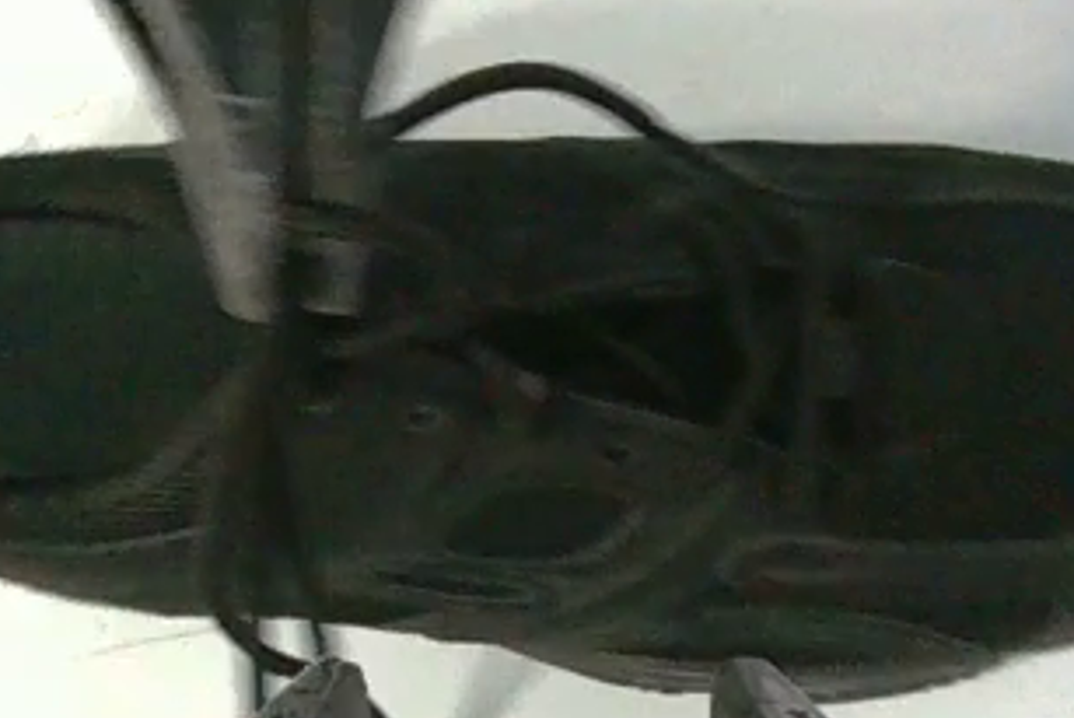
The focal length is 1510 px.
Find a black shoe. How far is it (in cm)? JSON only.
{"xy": [830, 408], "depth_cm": 23.4}
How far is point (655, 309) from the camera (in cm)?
23.6
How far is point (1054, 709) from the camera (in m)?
0.30
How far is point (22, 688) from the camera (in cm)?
34.6
